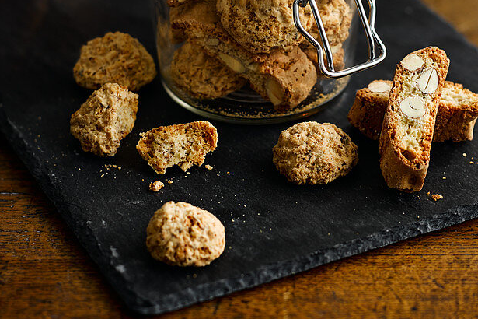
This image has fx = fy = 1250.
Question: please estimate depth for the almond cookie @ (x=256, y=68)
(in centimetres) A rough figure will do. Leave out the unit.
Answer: 52

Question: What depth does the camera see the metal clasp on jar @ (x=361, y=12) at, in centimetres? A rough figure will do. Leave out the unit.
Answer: 51

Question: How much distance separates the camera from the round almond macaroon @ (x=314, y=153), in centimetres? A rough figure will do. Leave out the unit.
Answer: 50

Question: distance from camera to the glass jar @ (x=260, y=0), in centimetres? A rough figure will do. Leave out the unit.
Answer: 50

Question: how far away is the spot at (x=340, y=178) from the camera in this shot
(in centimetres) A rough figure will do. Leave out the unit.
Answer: 51

